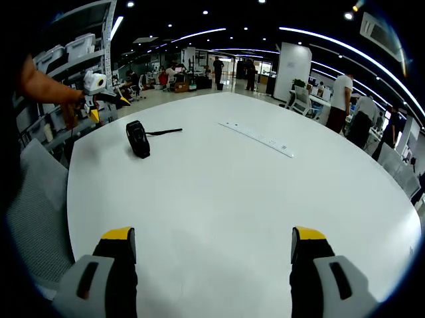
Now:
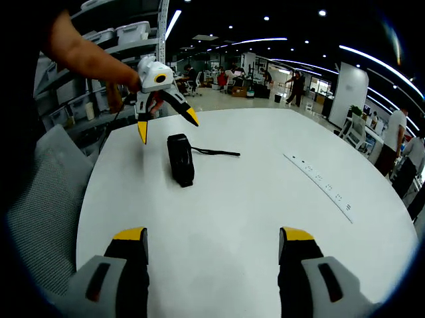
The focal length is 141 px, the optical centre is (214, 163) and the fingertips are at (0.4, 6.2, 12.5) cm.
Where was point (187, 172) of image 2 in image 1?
[144, 146]
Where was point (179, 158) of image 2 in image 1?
[137, 135]
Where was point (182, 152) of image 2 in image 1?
[138, 132]
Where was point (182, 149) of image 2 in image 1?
[138, 130]
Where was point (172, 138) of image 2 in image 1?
[129, 124]
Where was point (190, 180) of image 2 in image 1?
[148, 151]
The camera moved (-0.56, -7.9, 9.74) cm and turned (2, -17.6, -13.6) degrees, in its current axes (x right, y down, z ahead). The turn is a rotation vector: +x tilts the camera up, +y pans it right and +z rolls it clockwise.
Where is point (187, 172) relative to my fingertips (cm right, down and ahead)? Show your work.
Match in image 1: (144, 146)
Lens distortion: too large to triangulate
Depth ≈ 27.6 cm
Right of the camera = (x − centre x) × depth / focal length = (187 − 214) × 27.6 / 141 = -5.3 cm
Down from the camera = (y − centre y) × depth / focal length = (172 − 163) × 27.6 / 141 = 1.8 cm
Offset = (right, down, depth) − fingertips = (-5.3, 1.8, 27.6) − (0.4, 6.2, 12.5) = (-5.7, -4.4, 15.1) cm
Is that point where the fingertips would close? no
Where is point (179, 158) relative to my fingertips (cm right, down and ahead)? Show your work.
Match in image 1: (137, 135)
Lens distortion: too large to triangulate
Depth ≈ 26.4 cm
Right of the camera ≈ -6.7 cm
Down from the camera ≈ -1.1 cm
Offset = (right, down, depth) − fingertips = (-6.7, -1.1, 26.4) − (0.4, 6.2, 12.5) = (-7.1, -7.3, 13.9) cm
Is that point where the fingertips would close? no
